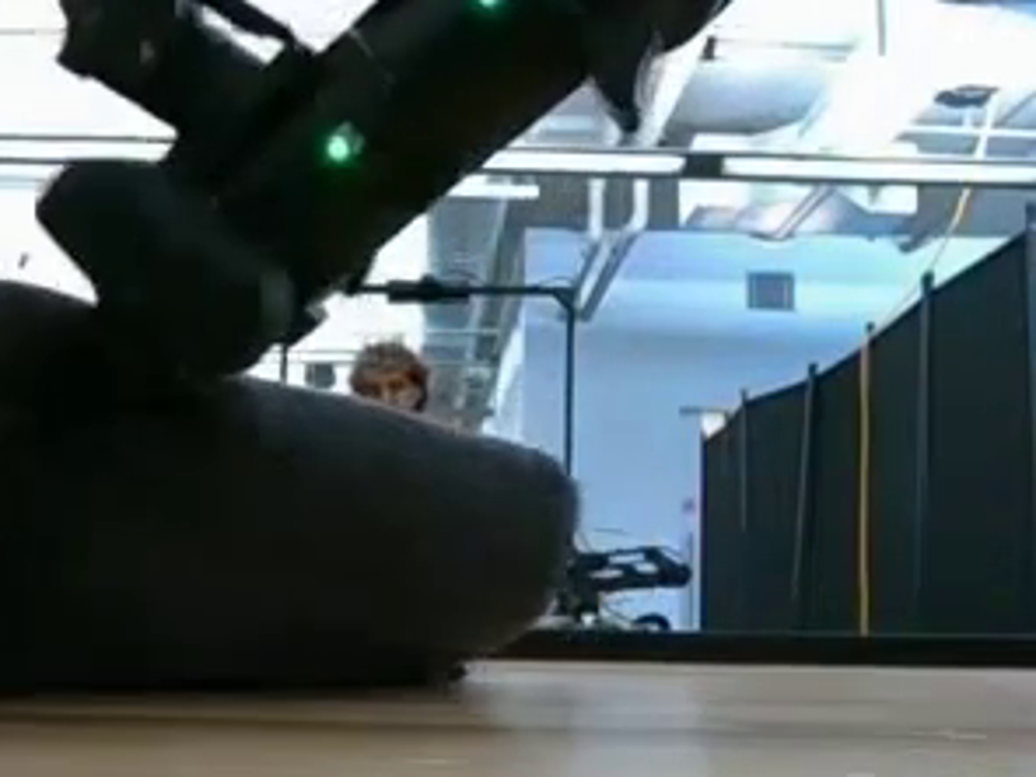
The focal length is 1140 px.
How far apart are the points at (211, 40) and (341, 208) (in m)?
0.056
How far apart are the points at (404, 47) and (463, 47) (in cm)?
1.6
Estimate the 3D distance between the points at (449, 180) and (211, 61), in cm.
7.5
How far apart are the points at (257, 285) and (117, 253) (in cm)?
3.5
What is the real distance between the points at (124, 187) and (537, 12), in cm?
12.5
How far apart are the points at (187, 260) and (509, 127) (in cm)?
11.5
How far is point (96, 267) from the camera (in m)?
0.267
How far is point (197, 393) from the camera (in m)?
0.277
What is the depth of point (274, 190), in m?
0.324
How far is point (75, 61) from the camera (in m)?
0.321
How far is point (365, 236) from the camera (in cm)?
33.7
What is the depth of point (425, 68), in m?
0.313
